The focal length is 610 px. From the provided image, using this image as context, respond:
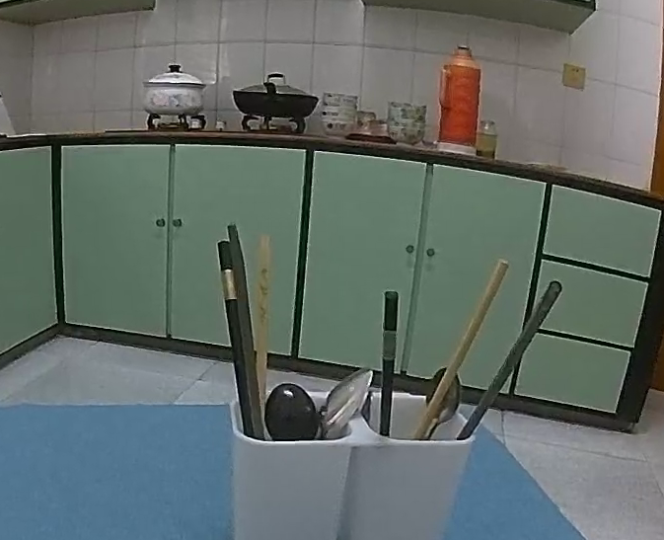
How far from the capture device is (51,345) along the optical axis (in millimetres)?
2099

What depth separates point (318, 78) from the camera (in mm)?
2356

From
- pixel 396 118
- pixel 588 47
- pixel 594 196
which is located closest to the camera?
pixel 594 196

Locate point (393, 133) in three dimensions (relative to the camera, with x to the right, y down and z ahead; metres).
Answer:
(0.200, -0.440, 1.911)

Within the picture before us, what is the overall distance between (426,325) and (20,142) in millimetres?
1470

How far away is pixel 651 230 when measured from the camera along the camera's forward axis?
5.558 feet

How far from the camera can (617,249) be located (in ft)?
5.67

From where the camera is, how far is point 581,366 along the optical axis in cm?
182.5

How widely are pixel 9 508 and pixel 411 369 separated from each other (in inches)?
64.34

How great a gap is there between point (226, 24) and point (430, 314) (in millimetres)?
1459

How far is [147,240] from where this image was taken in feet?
6.71

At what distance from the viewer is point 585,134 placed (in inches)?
86.20

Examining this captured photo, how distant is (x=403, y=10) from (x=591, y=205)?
1074 mm

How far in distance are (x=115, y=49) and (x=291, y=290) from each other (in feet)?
4.71

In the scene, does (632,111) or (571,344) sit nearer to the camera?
(571,344)

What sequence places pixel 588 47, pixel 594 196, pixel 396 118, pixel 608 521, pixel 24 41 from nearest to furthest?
1. pixel 608 521
2. pixel 594 196
3. pixel 396 118
4. pixel 588 47
5. pixel 24 41

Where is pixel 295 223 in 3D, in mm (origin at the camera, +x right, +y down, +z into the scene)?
(-113, -148, 1929)

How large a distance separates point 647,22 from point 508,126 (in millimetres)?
770

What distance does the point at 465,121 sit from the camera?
182.3 cm

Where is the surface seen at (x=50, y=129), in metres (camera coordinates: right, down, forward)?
(-1.286, -0.720, 2.615)

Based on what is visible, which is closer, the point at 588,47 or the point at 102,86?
the point at 588,47

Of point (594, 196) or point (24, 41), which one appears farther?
point (24, 41)

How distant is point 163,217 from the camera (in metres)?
2.01
